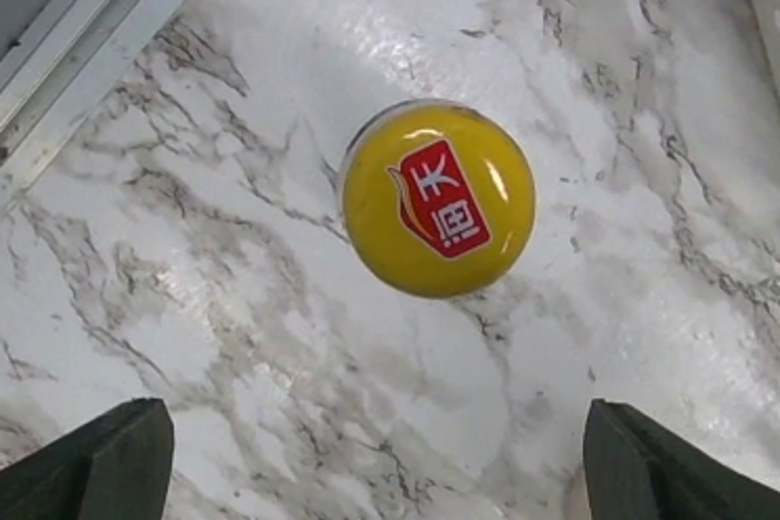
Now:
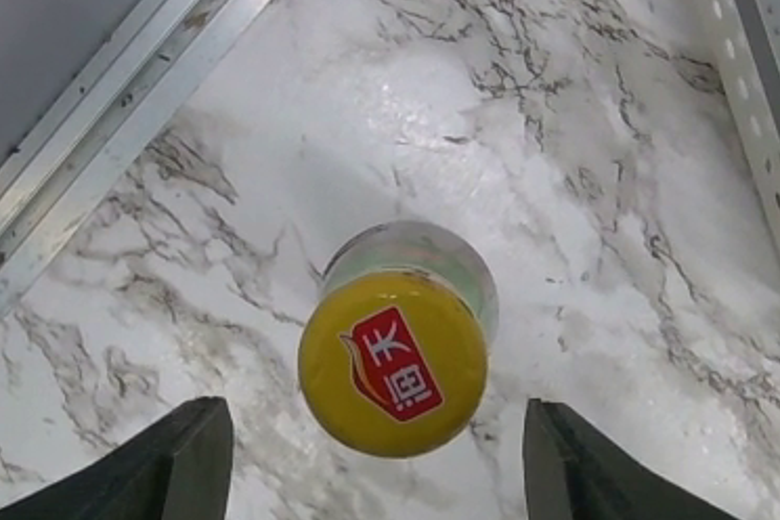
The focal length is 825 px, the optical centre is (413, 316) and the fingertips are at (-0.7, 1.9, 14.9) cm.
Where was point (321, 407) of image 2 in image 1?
[367, 244]
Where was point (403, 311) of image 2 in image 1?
[451, 144]
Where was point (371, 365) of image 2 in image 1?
[419, 200]
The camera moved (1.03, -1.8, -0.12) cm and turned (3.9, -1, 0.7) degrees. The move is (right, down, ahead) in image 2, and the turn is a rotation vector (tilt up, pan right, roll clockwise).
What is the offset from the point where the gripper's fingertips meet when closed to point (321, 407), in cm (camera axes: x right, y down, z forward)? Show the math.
Match in image 1: (367, 244)
Lens distortion: small
Without the rotation = (367, 244) rotated by (-3.9, 1, -0.7) degrees = (381, 301)
Parallax in y = 301 − 407 = -106 px
Pixels from centre = 301 − 316 = -15 px
Depth = (focal length × move down − pixels from centre × move ahead) ÷ parallax = (825 × (-1.8) − (-15) × (-0.12)) ÷ (-106) = (-1485 − 1.8) ÷ (-106) = -1486.8 ÷ (-106) = 14.0 cm
Right of the camera = (x − centre x) × depth ÷ focal length = (321 − 413) × 14.0 ÷ 825 = -1.6 cm
Down from the camera = (y − centre y) × depth ÷ focal length = (407 − 316) × 14.0 ÷ 825 = 1.5 cm
Offset = (right, down, depth) − fingertips = (-1.6, 1.5, 14.0) − (-0.7, 1.9, 14.9) = (-0.9, -0.4, -0.9) cm
Between the fingers? yes
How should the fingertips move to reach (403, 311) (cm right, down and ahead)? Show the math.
Match in image 1: (451, 144)
Lens distortion: small
Without the rotation = (451, 144) rotated by (-3.9, 1, -0.7) degrees = (463, 201)
Parallax in y = 201 − 311 = -110 px
Pixels from centre = 201 − 316 = -115 px
Depth = (focal length × move down − pixels from centre × move ahead) ÷ parallax = (825 × (-1.8) − (-115) × (-0.12)) ÷ (-110) = (-1485 − 13.8) ÷ (-110) = -1498.8 ÷ (-110) = 13.6 cm
Right of the camera = (x − centre x) × depth ÷ focal length = (403 − 413) × 13.6 ÷ 825 = -0.2 cm
Down from the camera = (y − centre y) × depth ÷ focal length = (311 − 316) × 13.6 ÷ 825 = -0.1 cm
Offset = (right, down, depth) − fingertips = (-0.2, -0.1, 13.6) − (-0.7, 1.9, 14.9) = (0.5, -2.0, -1.3) cm
Between the fingers? no
